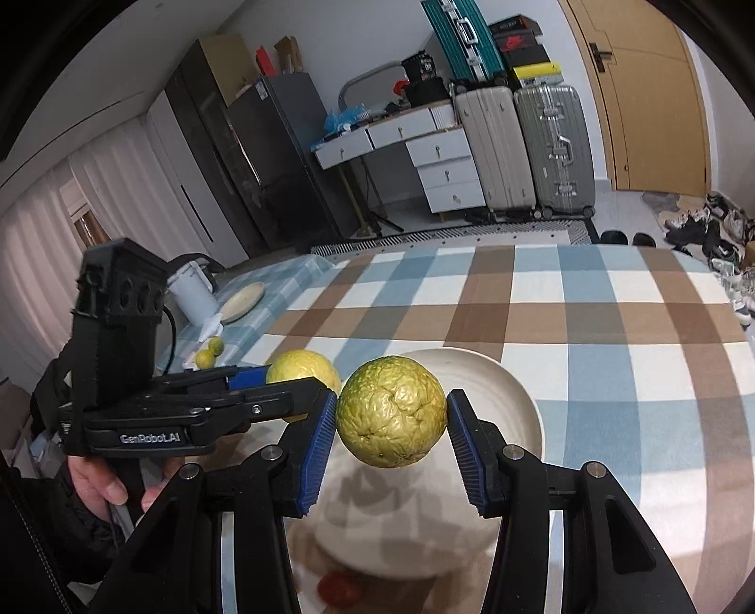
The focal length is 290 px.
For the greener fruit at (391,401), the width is 4 cm.
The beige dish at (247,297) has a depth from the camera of 88 cm.
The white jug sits 90 cm from the camera.
